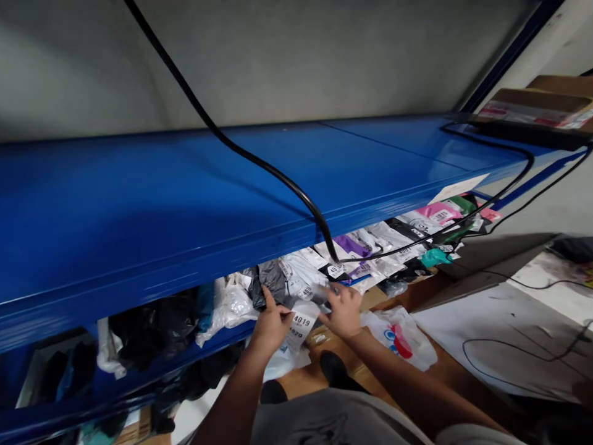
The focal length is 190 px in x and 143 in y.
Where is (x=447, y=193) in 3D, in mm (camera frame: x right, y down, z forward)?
(210, -55, 290)

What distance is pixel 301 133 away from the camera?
40.6 centimetres

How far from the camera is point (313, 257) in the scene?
21.63 inches

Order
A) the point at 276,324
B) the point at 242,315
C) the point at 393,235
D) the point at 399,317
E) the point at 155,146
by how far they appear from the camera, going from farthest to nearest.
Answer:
the point at 399,317 → the point at 393,235 → the point at 242,315 → the point at 276,324 → the point at 155,146

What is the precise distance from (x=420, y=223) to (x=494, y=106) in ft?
1.430

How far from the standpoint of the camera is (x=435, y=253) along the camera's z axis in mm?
956

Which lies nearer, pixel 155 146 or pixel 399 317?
pixel 155 146

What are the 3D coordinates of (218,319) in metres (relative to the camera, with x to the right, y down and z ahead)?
(-0.176, 0.287, 0.425)

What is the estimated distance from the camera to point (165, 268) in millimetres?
123

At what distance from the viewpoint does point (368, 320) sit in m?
1.321

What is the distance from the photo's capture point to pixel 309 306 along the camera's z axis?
451mm

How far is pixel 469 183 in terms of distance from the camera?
0.984ft

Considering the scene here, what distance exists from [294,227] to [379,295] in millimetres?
1143

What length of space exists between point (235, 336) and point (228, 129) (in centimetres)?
63.8

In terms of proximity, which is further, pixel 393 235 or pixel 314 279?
pixel 393 235

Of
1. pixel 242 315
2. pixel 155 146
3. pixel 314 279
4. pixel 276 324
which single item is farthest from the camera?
pixel 314 279

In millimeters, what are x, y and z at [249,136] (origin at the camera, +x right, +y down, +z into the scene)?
(-92, -220, 369)

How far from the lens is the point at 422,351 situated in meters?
1.284

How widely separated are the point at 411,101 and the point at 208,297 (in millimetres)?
985

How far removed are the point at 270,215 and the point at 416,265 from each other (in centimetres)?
91.2

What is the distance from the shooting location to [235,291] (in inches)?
18.15

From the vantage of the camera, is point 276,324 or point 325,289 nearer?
point 276,324

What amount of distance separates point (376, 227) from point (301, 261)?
0.298m
